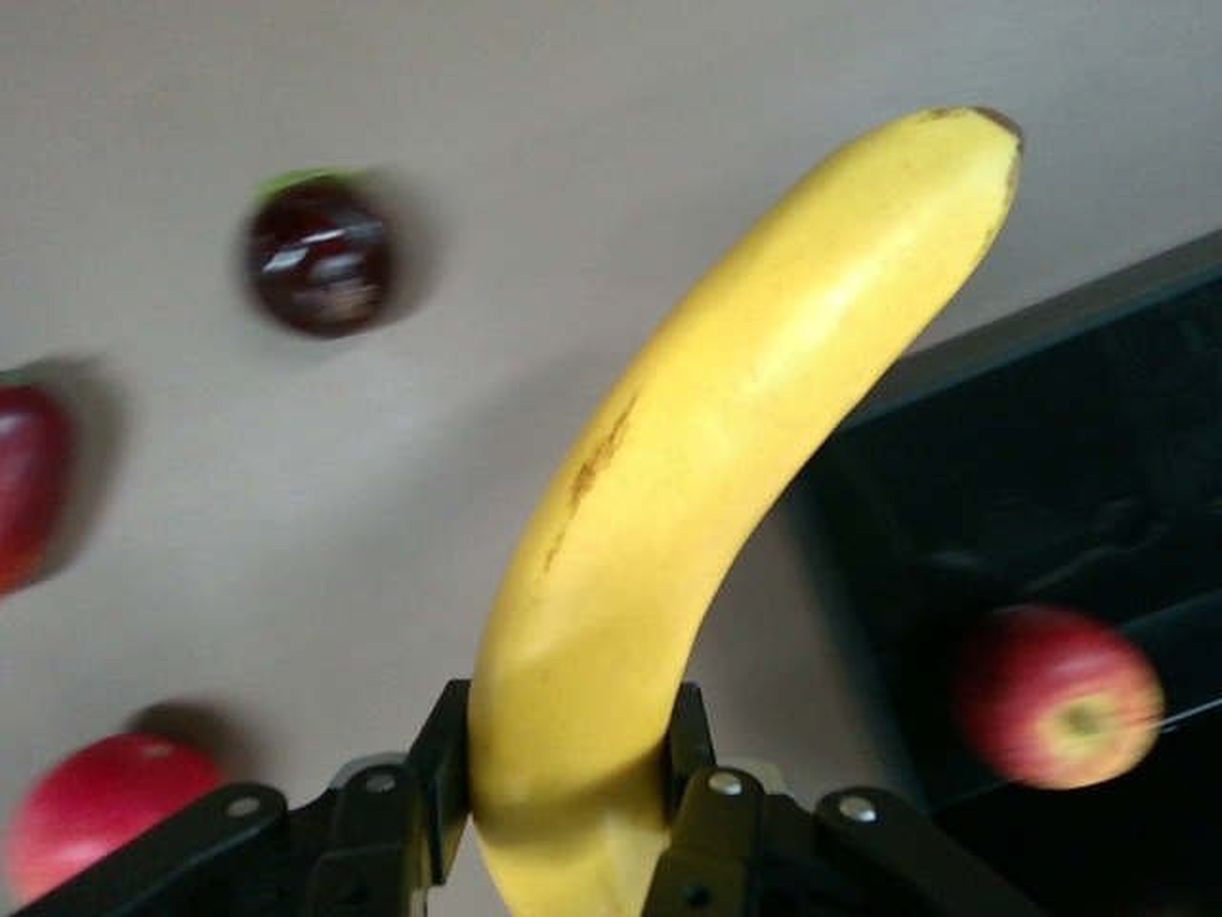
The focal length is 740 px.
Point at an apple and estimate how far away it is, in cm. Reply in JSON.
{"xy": [1056, 694], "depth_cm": 28.9}
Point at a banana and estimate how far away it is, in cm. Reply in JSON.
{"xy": [747, 478], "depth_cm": 12.2}
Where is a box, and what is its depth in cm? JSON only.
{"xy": [1089, 442], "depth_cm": 34.0}
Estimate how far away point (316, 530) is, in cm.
34.1
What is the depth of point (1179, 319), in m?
0.329
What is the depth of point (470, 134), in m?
0.310
